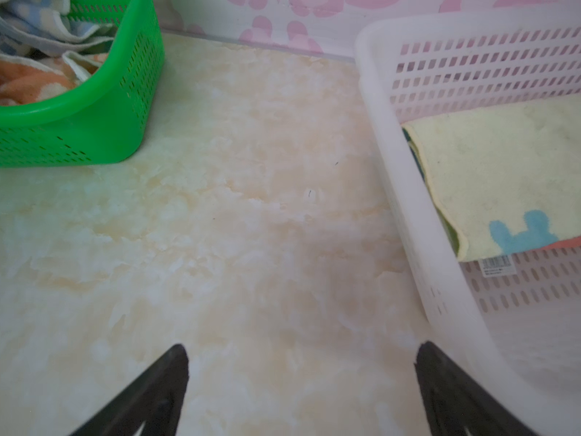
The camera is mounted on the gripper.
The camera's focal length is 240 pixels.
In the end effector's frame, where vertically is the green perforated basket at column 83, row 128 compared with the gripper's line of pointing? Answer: Up: 5.8 centimetres
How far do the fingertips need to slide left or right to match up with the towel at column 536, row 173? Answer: Right: 21.5 centimetres
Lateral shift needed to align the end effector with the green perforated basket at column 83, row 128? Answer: Left: 18.2 centimetres
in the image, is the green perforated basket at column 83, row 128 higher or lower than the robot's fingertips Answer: Higher
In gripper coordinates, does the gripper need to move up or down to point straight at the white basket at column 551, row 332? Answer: Down
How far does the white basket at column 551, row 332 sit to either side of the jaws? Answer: Right: 21.1 centimetres
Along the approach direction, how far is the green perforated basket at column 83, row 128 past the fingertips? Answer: 15.8 centimetres
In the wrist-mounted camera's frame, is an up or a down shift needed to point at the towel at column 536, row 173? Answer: Up
